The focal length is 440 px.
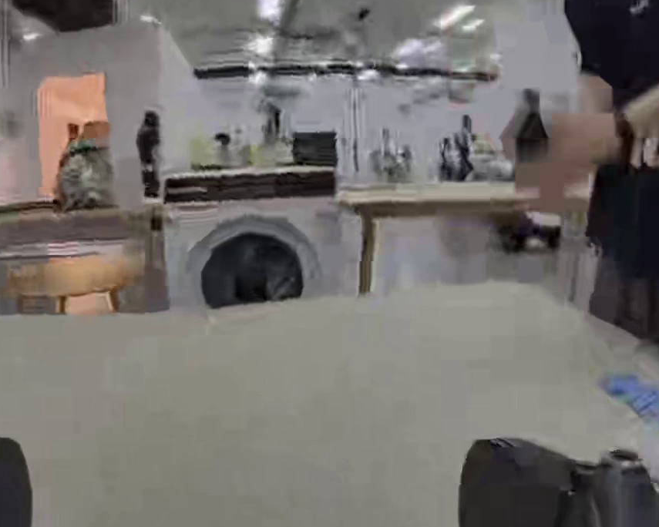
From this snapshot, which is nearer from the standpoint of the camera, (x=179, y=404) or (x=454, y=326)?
(x=179, y=404)

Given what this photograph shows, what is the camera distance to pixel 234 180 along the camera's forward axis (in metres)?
1.360

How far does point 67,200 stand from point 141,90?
195.00 inches

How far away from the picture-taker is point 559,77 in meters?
5.732

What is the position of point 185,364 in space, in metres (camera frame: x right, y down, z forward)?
(-0.227, 0.166, 0.666)

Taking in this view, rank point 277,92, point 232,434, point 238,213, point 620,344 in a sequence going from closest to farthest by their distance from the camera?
point 232,434 < point 620,344 < point 238,213 < point 277,92

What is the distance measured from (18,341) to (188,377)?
1.259 ft

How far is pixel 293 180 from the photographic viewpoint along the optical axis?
140.1 cm

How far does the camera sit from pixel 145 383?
59.5 cm

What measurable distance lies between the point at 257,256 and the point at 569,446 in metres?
1.185

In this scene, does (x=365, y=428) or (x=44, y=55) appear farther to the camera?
(x=44, y=55)

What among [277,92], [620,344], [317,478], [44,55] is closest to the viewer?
[317,478]

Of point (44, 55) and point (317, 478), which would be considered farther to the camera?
point (44, 55)

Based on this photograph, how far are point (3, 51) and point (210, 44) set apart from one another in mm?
3952

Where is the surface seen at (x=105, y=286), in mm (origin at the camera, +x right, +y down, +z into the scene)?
(-847, 96, 1521)

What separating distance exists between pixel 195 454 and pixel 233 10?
870.4 cm

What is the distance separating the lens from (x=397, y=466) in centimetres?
43.9

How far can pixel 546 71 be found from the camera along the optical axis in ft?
18.730

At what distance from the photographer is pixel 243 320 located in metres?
0.867

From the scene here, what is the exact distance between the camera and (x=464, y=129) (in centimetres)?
638.6

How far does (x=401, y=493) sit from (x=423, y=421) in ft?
0.454

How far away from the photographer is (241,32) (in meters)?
7.502

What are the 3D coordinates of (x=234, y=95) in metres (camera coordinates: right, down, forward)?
(-1.715, -3.179, 7.701)
